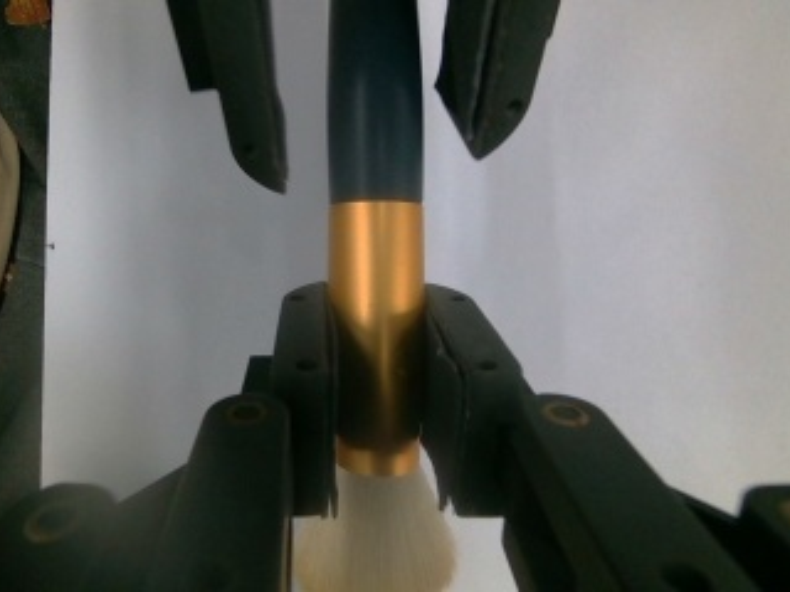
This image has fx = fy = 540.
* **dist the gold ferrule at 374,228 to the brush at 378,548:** 5 cm
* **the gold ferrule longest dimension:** 4 cm
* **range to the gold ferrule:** 8 cm
